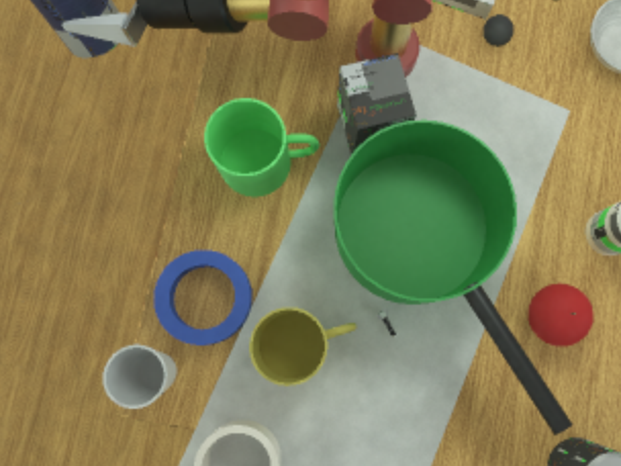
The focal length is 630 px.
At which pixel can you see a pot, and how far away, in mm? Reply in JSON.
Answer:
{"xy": [434, 229], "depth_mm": 779}

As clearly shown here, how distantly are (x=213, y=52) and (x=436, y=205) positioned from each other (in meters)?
0.348

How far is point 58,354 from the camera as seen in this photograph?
150.1cm

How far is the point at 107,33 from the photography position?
0.701 m

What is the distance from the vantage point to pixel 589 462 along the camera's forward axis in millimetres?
635

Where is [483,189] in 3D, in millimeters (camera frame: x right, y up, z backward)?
(213, 54, -757)

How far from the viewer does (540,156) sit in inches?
31.33

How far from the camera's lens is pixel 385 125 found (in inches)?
27.23

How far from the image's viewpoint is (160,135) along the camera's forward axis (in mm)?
1583

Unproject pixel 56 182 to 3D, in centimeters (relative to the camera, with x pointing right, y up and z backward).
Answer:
(-60.0, 11.9, -156.9)

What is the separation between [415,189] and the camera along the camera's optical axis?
788 mm

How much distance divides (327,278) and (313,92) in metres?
0.242

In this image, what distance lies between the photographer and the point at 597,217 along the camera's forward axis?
753 millimetres

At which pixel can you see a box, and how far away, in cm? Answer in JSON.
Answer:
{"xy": [372, 97], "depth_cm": 68.7}
